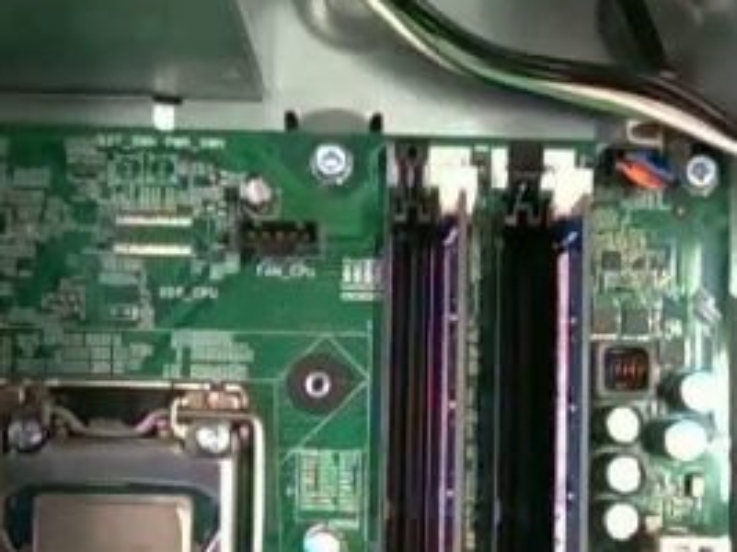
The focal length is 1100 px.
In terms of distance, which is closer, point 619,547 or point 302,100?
point 619,547

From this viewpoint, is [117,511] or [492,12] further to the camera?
[492,12]

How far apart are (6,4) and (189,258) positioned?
58 mm

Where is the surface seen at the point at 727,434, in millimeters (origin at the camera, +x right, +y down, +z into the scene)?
(69, 31, 208)

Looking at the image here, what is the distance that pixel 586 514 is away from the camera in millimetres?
187

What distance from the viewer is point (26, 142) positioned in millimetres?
220

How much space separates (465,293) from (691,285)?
0.152ft

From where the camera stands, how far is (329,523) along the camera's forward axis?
0.208 m

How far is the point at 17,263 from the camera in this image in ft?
0.709

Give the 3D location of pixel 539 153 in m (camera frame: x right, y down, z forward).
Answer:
(0.033, -0.023, 0.212)

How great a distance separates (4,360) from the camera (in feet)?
0.699

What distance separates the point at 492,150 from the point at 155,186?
67 millimetres

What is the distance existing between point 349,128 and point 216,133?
1.09 inches

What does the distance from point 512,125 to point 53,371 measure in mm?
104

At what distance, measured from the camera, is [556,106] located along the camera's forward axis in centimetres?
22.6

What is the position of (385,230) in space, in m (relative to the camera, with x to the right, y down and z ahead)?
(0.003, -0.009, 0.216)

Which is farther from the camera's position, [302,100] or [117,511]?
[302,100]

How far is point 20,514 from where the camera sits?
20.4 cm

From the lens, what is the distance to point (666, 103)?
213mm

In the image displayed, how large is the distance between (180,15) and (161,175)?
1.64 inches

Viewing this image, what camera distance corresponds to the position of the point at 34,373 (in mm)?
211
